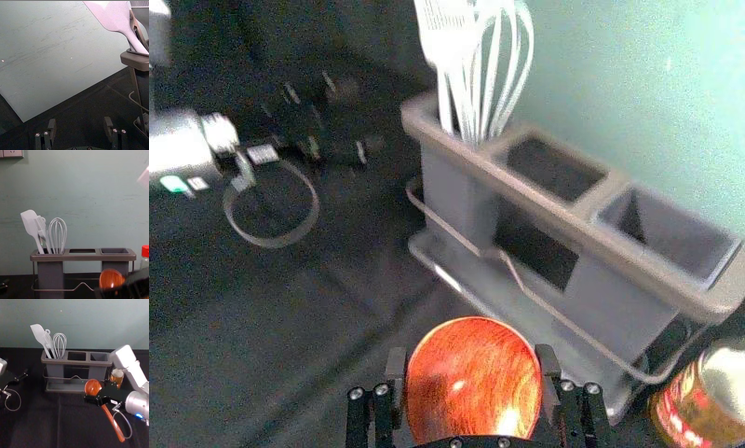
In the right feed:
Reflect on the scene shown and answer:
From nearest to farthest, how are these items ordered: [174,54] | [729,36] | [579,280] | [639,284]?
[639,284]
[579,280]
[729,36]
[174,54]

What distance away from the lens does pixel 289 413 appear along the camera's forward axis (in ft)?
0.933

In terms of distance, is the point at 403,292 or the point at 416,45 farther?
the point at 416,45

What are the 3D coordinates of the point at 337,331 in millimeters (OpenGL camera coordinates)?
(-99, -96, -331)

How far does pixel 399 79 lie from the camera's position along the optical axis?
0.655m

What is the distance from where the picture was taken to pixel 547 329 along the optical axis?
32.1cm

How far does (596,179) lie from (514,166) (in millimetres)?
55

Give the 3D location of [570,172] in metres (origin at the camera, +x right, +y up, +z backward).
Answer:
(0.081, 0.034, -0.240)

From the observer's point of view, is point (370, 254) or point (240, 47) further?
point (240, 47)

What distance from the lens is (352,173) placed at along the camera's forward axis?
47.2 centimetres

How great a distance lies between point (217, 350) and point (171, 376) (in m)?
0.036

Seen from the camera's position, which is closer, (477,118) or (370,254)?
(477,118)

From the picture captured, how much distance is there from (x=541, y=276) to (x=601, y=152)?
536 millimetres

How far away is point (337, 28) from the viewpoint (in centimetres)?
74.6

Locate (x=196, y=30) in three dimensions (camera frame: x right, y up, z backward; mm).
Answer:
(-409, 318, -594)

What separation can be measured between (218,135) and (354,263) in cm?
16.8

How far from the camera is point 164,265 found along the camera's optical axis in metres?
0.372

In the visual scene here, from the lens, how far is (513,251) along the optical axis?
396 mm

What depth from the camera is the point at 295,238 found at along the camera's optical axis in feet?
1.305

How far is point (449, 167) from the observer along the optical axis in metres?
0.277

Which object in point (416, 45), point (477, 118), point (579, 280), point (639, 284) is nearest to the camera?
point (639, 284)

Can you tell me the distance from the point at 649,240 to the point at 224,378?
1.112ft

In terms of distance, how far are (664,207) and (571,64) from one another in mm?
631
